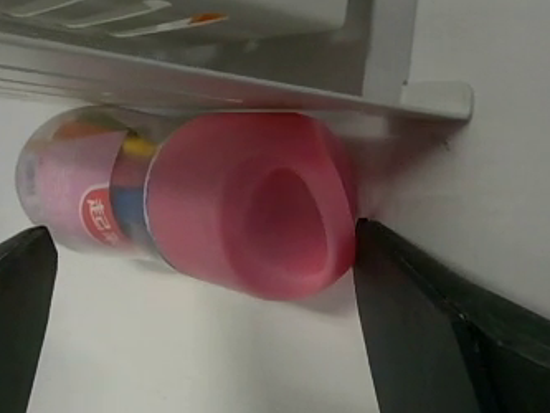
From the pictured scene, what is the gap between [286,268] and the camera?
0.470ft

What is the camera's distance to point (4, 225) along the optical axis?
372mm

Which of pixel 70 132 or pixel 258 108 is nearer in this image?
pixel 258 108

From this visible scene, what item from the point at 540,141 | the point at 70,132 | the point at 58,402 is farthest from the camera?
the point at 58,402

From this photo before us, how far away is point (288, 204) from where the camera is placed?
14.0 cm

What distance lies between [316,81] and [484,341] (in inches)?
3.53

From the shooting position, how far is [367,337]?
0.143 metres

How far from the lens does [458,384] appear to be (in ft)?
0.291

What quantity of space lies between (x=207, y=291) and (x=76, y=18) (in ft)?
0.321

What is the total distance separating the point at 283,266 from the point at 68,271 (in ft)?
0.586

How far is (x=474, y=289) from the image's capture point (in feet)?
0.346

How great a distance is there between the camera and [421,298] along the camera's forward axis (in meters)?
0.103

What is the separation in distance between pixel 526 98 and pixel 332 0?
42 millimetres

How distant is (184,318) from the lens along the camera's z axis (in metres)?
0.214

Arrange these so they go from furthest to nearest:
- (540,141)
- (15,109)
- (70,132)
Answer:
1. (15,109)
2. (70,132)
3. (540,141)

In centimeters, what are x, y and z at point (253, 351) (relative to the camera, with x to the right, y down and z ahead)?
(-0.6, 4.0, 18.5)

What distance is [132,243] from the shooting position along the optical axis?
0.558ft

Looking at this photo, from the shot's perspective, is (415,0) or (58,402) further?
(58,402)

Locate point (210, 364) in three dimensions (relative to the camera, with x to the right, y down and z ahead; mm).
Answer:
(-20, 48, 202)

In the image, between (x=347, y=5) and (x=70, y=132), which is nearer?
(x=347, y=5)

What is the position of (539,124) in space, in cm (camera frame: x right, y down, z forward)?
(4.8, -1.5, 12.2)

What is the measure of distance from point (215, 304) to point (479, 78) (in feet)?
0.349

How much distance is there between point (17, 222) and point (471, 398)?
0.320 m
